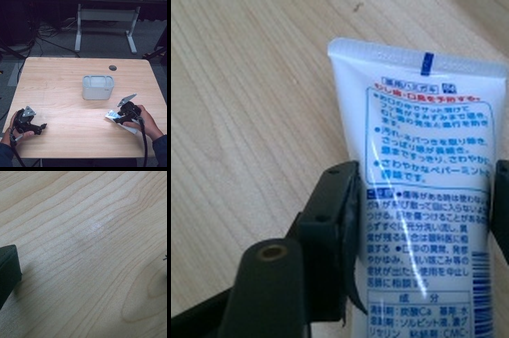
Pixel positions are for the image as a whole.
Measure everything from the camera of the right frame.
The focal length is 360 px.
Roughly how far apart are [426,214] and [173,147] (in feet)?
0.330

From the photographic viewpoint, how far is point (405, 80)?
3.66 inches

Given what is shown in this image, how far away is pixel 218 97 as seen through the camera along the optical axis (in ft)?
0.460

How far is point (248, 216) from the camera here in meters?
0.131

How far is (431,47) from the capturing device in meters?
0.128

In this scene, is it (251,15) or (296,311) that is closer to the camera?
(296,311)

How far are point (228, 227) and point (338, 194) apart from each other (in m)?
0.066

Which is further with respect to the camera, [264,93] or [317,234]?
[264,93]

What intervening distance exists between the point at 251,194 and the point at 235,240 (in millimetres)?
17

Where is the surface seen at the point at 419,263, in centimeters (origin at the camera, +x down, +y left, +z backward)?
(2.2, -1.9, -8.2)

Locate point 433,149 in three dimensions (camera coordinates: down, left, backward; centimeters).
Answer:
(-0.5, -2.4, -8.8)

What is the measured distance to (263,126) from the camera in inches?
5.33

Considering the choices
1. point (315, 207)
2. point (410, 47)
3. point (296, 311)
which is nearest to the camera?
point (296, 311)

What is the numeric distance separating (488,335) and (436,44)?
9.9 centimetres

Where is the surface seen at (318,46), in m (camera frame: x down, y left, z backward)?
(-0.046, 0.008, -0.136)

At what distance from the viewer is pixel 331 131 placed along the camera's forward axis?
130 millimetres

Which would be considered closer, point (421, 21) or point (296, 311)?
point (296, 311)

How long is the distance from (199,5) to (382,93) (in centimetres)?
9.6

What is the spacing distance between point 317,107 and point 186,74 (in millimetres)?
52

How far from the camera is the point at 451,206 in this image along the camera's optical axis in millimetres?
84

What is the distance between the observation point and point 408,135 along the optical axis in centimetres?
9.0

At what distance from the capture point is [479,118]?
8.9 centimetres

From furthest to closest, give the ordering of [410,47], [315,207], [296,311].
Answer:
[410,47] → [315,207] → [296,311]
